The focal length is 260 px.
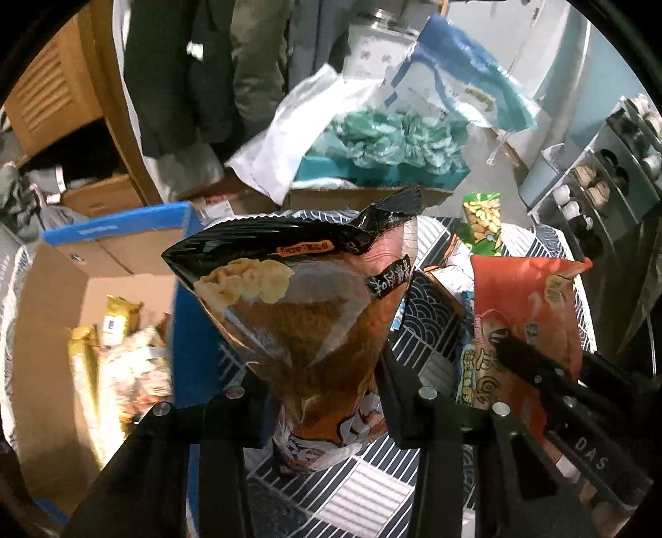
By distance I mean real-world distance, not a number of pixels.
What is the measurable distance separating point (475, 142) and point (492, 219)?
200 millimetres

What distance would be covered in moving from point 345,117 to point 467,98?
206 millimetres

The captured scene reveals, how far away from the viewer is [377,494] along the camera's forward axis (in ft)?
0.59

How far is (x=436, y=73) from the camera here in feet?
0.87

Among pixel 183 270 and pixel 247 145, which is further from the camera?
pixel 247 145

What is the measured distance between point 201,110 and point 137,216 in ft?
1.03

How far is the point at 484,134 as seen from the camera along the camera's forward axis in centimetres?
31.9

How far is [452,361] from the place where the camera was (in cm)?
26.0

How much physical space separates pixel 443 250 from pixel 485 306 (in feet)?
0.59

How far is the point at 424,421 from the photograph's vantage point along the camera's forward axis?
66 mm

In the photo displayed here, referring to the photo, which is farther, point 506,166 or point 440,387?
point 506,166

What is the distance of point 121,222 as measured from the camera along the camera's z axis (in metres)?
0.16

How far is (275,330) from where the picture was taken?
74mm

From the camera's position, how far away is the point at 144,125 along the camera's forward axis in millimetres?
303

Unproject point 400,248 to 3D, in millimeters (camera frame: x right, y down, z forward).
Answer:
(27, -12, 93)

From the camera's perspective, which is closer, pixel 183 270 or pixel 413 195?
pixel 183 270

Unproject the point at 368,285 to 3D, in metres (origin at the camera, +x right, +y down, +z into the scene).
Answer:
(0.013, 0.002, 0.081)
